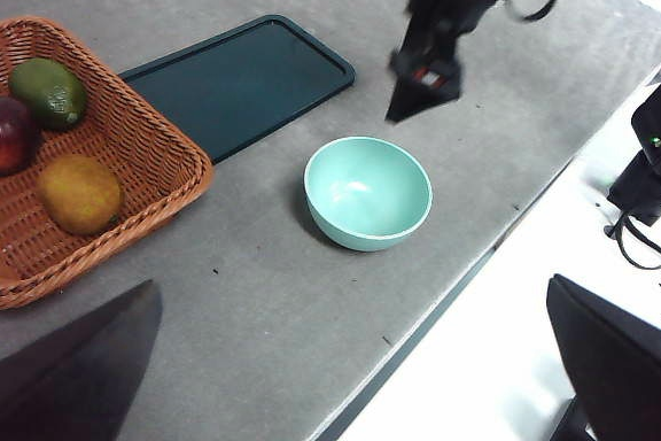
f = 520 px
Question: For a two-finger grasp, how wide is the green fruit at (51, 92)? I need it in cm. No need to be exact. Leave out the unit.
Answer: 5

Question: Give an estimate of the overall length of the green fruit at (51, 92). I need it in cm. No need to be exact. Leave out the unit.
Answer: 7

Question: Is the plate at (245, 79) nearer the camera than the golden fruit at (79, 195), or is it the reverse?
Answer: golden fruit

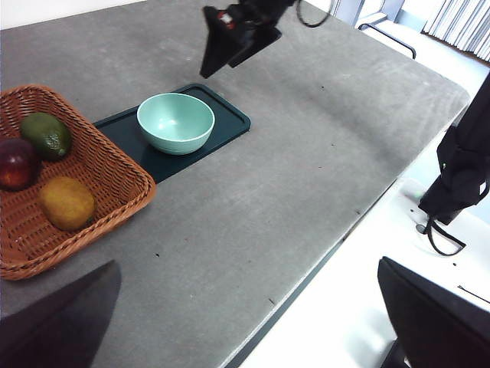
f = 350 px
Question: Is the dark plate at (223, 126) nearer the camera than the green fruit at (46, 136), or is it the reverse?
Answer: green fruit

